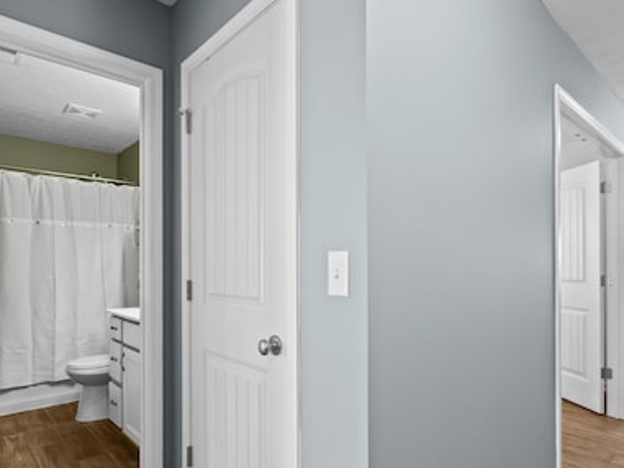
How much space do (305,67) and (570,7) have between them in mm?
1630

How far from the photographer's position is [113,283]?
4309mm

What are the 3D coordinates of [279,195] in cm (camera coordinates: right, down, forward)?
(-10, -12, 146)

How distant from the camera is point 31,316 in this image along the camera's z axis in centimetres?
384

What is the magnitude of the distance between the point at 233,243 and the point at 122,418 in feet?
6.93

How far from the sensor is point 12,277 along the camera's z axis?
3.77 metres

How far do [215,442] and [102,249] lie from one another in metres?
3.10

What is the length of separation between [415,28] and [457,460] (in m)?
1.39

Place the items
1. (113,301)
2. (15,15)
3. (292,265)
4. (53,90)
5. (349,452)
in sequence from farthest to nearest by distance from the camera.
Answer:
1. (113,301)
2. (53,90)
3. (15,15)
4. (292,265)
5. (349,452)

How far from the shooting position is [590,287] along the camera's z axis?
3344 millimetres

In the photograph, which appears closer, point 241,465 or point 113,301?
point 241,465

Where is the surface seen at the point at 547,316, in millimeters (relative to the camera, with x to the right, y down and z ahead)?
(1130, 399, 1993)

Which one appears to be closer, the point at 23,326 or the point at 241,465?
the point at 241,465

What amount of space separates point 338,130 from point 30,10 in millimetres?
1422

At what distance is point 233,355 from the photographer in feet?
5.44

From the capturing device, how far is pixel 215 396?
1.76m

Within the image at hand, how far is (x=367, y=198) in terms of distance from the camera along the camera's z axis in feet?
3.79

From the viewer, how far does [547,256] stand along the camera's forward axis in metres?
2.03

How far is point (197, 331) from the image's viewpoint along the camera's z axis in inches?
75.2

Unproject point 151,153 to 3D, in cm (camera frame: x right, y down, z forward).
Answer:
(-75, -37, 213)

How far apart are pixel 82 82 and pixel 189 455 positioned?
8.88ft

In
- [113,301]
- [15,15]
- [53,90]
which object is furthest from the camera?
[113,301]

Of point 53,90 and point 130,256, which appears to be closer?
point 53,90
